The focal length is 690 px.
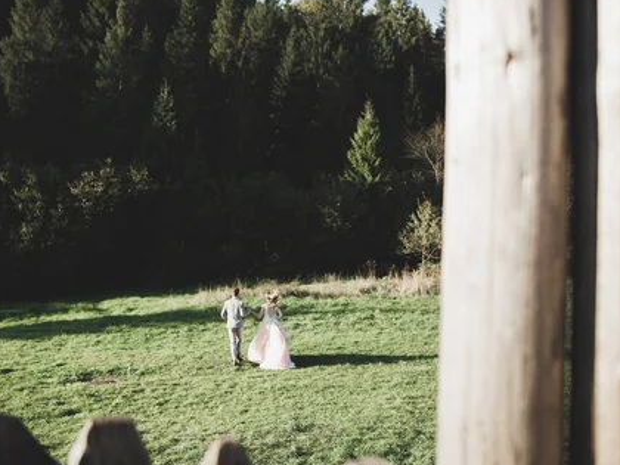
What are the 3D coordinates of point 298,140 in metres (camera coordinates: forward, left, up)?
(38.43, 0.63, 5.10)

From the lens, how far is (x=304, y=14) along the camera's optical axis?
49.2 meters

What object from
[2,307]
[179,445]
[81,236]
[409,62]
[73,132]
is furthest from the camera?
[409,62]

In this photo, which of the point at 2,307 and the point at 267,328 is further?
the point at 2,307

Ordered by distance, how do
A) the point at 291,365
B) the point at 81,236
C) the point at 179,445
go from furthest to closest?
the point at 81,236 > the point at 291,365 > the point at 179,445

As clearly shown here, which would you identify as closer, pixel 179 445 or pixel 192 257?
pixel 179 445

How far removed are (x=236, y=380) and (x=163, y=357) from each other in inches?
85.4

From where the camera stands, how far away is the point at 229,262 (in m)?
28.2

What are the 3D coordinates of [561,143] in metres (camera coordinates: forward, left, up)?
(1.18, -0.42, 0.15)

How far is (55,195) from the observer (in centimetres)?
2626

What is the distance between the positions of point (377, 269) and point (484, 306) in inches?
1099

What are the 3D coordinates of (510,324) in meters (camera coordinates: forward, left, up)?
(1.16, -0.33, -0.15)

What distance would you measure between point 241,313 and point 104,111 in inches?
942

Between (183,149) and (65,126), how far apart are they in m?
5.77

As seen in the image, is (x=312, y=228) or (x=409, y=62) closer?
(x=312, y=228)

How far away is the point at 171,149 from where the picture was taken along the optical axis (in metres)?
31.7

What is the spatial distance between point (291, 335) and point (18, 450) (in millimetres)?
12347

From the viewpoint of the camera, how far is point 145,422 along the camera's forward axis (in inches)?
297

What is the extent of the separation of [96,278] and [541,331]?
27383 mm

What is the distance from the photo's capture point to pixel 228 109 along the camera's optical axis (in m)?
36.7

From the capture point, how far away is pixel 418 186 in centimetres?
3195

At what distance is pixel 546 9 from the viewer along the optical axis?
3.83ft

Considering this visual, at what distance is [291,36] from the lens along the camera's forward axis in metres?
38.6
